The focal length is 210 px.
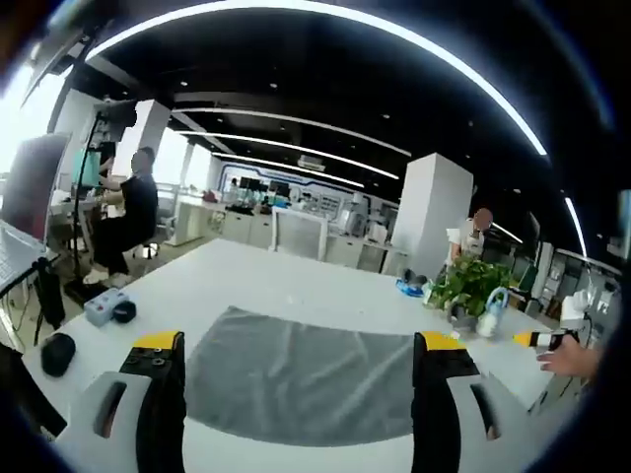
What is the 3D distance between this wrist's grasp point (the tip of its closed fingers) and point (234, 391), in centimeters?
24.5

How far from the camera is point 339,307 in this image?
2.180ft

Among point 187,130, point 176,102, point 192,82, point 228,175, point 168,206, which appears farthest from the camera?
point 228,175

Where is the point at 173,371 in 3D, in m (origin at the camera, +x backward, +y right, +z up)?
(-0.063, -0.059, -0.058)

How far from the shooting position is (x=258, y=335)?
0.418 meters

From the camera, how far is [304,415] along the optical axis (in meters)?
0.230

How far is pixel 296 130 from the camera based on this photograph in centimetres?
447.9

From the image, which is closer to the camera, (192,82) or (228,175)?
(192,82)

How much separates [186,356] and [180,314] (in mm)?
140

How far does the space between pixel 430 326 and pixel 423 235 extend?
2.930 m

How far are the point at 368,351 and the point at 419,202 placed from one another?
361.6 cm

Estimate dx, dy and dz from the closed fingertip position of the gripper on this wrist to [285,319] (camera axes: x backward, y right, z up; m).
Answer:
(-0.391, -0.055, -0.158)

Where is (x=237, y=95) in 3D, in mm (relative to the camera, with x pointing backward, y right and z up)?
(-3076, -1318, 2708)

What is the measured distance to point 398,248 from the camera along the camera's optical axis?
3.450 meters

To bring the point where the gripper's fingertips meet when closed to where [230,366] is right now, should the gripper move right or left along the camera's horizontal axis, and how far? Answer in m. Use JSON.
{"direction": "left", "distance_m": 0.133}

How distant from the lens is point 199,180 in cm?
568.0

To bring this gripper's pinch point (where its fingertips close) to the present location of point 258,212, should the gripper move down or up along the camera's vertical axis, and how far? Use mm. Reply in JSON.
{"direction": "up", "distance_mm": 516}

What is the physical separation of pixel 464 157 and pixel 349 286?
12.131 feet

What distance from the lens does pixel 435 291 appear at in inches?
31.50

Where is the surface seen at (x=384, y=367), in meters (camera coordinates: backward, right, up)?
(-0.379, 0.170, -0.283)

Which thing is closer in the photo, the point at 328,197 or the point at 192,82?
the point at 192,82

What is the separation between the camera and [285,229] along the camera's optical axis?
1.480 meters

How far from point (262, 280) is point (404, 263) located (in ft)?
10.770

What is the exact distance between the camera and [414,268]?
3167 mm

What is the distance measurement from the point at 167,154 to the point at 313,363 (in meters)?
5.796

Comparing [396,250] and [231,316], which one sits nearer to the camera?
[231,316]

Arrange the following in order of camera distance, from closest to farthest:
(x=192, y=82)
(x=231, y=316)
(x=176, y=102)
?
(x=231, y=316)
(x=192, y=82)
(x=176, y=102)
